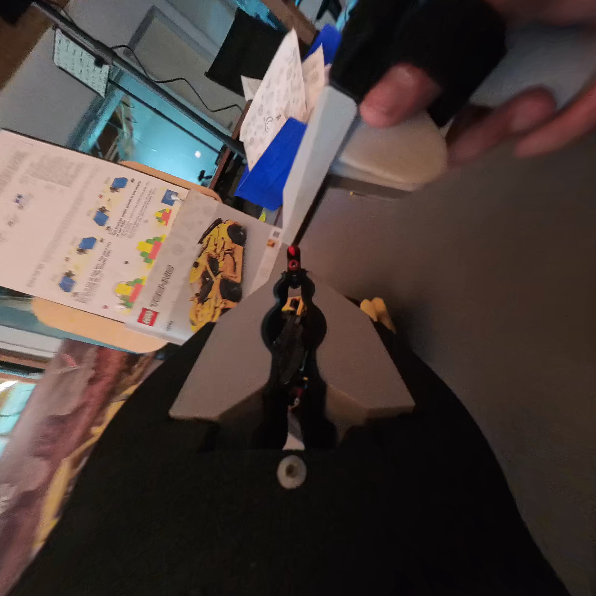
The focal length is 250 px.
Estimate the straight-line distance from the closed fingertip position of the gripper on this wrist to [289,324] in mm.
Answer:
99

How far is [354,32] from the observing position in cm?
8.3

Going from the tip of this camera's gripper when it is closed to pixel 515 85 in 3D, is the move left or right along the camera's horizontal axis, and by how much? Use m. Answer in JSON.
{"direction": "right", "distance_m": 0.092}

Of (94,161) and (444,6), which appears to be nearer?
(444,6)

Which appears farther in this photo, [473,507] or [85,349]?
[85,349]

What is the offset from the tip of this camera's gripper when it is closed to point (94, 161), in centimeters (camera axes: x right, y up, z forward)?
(-39.6, 25.1, 33.5)

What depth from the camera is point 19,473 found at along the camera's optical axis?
14.06 inches

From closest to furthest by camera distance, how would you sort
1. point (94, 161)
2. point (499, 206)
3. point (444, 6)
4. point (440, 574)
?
point (440, 574) < point (444, 6) < point (499, 206) < point (94, 161)

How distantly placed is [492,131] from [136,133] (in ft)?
17.45

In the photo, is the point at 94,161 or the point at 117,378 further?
the point at 94,161

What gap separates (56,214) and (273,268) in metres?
0.41

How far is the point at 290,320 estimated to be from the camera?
0.807 ft

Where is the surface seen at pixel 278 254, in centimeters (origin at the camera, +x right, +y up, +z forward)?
(-3.8, 8.6, 49.1)

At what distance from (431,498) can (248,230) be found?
0.49 meters

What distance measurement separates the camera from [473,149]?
127mm

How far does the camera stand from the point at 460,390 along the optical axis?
0.475ft

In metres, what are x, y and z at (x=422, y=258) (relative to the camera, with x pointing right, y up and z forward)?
(0.101, 0.032, 0.203)

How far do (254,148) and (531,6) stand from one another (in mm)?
575

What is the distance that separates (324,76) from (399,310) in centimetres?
44.4

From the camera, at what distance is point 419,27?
0.08m

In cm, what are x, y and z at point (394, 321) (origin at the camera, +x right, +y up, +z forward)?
(7.8, -1.9, 20.2)

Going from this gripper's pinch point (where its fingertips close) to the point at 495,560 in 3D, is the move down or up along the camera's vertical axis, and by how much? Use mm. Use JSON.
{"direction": "down", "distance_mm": 56}

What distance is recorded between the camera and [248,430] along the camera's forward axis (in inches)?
2.77

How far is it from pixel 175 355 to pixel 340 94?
10.9 cm

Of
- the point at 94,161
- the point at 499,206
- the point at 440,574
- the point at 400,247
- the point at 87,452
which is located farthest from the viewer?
the point at 94,161

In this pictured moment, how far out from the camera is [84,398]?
1.341 ft

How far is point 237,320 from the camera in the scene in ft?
0.32
